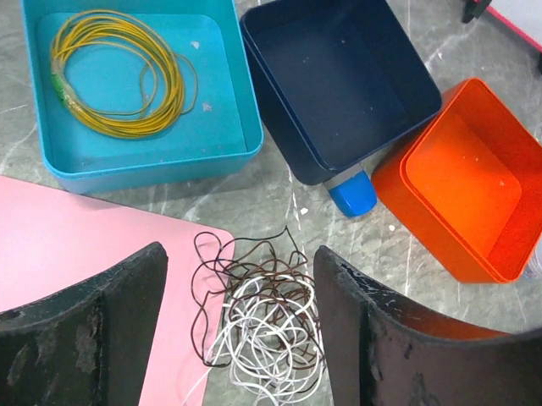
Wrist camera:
Q1. If the arm jogs its gripper a bit to the left in the camera image, does that move it away from or toward the yellow coil?
A1. Toward

Q2. After exchanging the two side halves of this picture, would the right half contain the yellow coil?
A2. Yes

